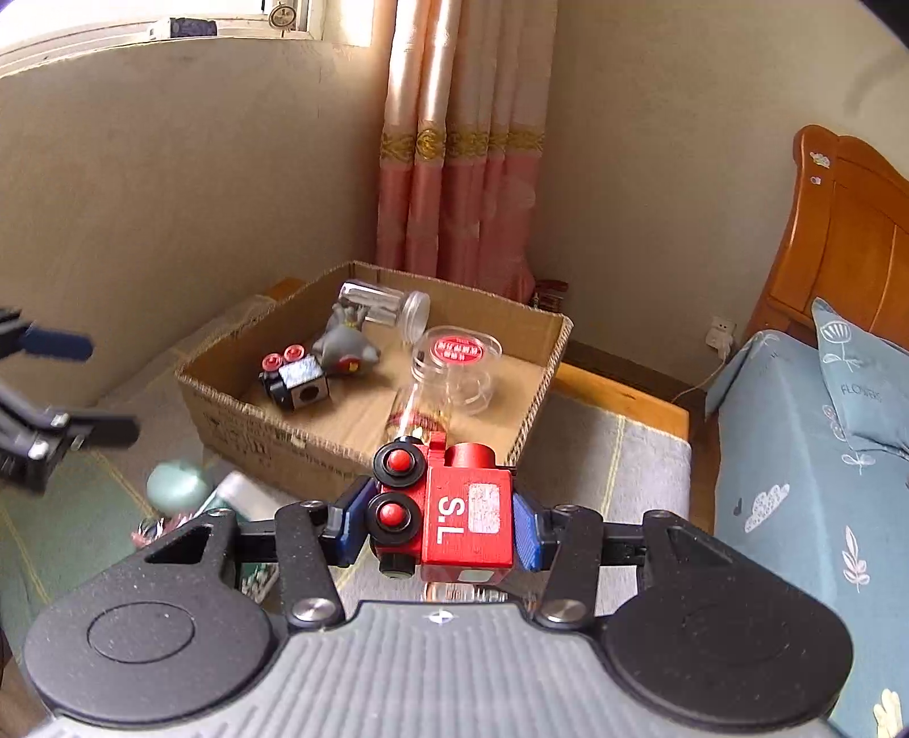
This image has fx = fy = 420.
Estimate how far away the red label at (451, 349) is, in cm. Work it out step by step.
Actual span: about 4.6 cm
Edges: (431, 349), (483, 349)
Apparent span = 483 - 431 = 52 px
Distance from the camera = focal length * actual span / apparent span = 420 * 4.6 / 52 = 37.2 cm
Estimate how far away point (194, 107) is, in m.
0.332
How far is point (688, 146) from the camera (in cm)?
89.4
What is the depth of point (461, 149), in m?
0.644
